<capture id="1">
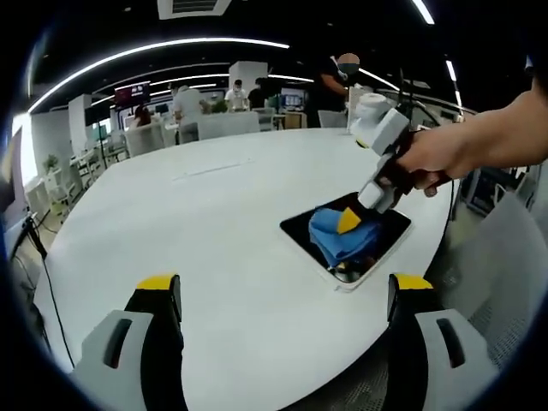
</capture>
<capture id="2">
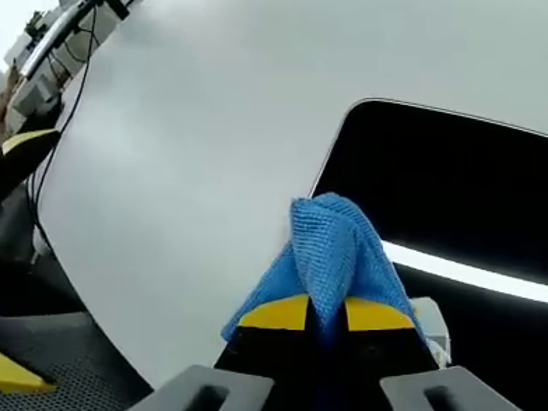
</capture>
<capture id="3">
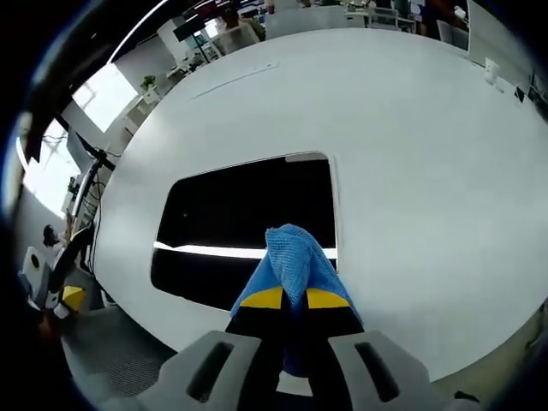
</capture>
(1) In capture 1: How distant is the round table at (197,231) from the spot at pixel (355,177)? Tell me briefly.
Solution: I get 18.4 inches.
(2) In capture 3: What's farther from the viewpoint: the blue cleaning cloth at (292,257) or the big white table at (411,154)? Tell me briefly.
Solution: The big white table is the more distant one.
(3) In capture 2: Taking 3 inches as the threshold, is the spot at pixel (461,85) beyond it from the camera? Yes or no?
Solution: yes
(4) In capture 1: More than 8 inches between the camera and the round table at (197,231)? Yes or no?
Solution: yes
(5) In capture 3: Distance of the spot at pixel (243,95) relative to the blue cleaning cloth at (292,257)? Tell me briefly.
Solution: About 14.0 inches, straight-line.
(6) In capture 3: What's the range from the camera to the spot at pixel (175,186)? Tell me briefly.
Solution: Around 9.3 inches.
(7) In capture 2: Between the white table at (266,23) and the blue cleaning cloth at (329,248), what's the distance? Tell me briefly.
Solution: About 10.2 inches apart.
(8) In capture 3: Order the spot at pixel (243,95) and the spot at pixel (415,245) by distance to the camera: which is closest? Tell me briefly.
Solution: That would be the spot at pixel (415,245).
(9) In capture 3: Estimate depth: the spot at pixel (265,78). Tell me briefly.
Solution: It's about 13.3 inches away.
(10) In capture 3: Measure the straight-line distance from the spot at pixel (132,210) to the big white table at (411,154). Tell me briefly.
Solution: Roughly 18.3 inches in a straight line.
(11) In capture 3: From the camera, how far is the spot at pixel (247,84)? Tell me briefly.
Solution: The camera is 13.6 inches from the spot at pixel (247,84).
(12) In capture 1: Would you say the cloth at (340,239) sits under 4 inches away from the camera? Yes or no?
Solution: no
